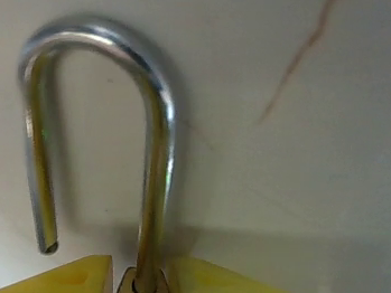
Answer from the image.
How far does the surface at column 371, row 229 lie from the point of view of this shot?
[a] 0.072 meters
[b] 0.113 meters
[c] 0.175 meters
[d] 0.272 meters
=> a
In this image, is the small brass padlock @ column 162, row 141 over 0.095 meters away from the camera?
[a] Yes
[b] No
=> b
Is the surface at column 262, row 95 nearer the camera than the surface at column 31, row 243 is?
[a] No
[b] Yes
=> b
